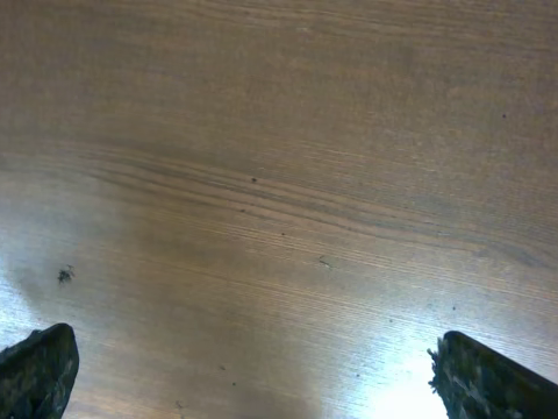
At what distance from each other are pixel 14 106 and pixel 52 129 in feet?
0.16

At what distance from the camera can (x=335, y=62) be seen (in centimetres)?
33.7

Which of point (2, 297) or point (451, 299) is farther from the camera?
point (2, 297)

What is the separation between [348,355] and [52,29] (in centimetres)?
43.2

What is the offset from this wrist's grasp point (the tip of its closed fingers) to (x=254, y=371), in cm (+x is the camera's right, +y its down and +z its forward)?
(-2.1, 13.1, 28.8)

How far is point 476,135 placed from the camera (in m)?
0.33

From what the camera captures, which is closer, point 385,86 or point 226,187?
point 385,86

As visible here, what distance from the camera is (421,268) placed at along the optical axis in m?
0.35

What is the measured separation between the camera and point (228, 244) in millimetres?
368

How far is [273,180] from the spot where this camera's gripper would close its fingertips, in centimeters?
26.9

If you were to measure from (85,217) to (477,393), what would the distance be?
0.39m

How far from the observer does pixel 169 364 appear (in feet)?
1.29

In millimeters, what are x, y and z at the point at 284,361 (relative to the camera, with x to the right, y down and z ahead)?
(5, 152, 379)

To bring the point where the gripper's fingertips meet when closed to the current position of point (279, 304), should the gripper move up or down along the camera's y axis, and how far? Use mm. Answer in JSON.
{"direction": "down", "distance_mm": 58}

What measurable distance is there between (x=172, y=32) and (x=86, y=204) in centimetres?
19.1

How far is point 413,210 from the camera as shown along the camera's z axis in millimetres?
348

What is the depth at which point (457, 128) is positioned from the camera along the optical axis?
13.19 inches

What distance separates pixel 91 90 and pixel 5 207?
16.0 cm

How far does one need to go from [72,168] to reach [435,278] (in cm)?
37.1

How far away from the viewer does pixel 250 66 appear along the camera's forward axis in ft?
1.13

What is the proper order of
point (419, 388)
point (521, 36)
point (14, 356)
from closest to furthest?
1. point (14, 356)
2. point (521, 36)
3. point (419, 388)

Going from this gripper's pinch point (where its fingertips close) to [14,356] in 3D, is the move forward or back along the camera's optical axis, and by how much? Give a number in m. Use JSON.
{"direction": "back", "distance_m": 0.025}

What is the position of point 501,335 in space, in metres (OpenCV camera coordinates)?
(0.204, 0.116, 0.355)

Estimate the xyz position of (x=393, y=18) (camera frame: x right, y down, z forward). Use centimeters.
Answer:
(9.9, -16.5, 32.8)

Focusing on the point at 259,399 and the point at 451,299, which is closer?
the point at 451,299

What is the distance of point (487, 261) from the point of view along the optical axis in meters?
0.35

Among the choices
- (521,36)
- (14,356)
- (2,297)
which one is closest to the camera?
(14,356)
